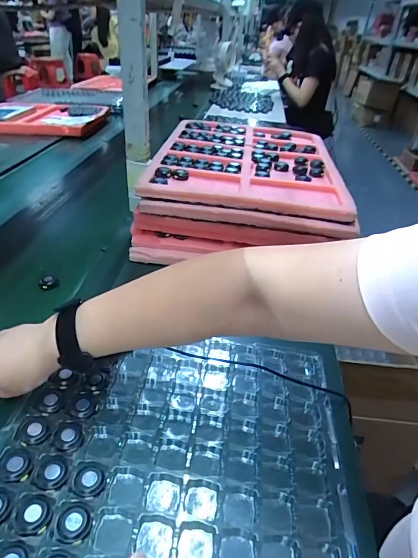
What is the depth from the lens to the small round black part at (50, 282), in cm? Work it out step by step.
Edges: (38, 283), (59, 283)
Actual span across the view ≈ 3.5 cm
Span in pixels = 59 - 38 = 21 px
Focal length ≈ 370 px
Distance = focal length * actual span / span in pixels = 370 * 3.5 / 21 = 61.7 cm
